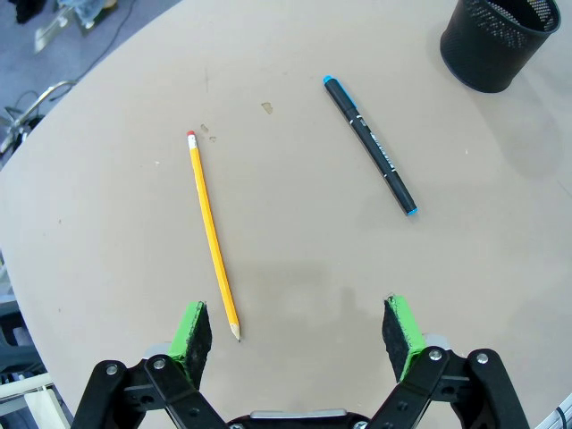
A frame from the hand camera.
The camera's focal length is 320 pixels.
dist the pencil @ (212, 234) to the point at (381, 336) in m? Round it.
0.16
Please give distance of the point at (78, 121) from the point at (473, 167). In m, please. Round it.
0.40
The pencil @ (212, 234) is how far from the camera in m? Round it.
0.26
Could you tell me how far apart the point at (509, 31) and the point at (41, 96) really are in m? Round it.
1.59
